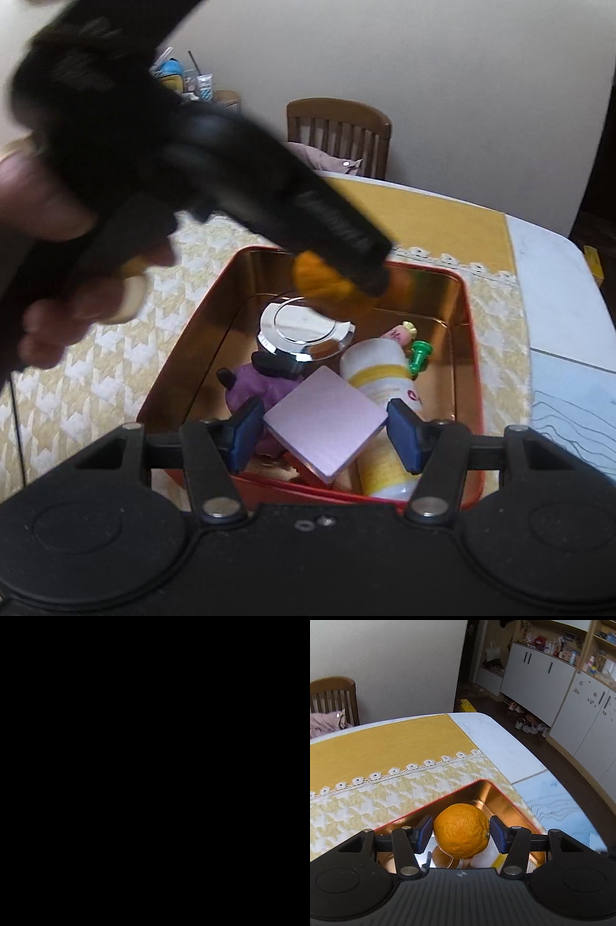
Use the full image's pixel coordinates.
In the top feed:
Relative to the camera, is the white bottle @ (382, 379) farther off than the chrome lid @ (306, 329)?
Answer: no
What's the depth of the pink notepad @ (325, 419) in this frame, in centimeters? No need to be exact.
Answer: Somewhere near 14 cm.
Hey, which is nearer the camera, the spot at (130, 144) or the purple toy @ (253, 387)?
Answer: The spot at (130, 144) is closest.
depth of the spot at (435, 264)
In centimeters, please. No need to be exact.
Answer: Close to 37 cm.
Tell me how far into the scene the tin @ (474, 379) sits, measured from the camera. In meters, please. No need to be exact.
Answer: 0.19 m from the camera.
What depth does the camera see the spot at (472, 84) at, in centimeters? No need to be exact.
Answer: It's roughly 86 cm from the lens.
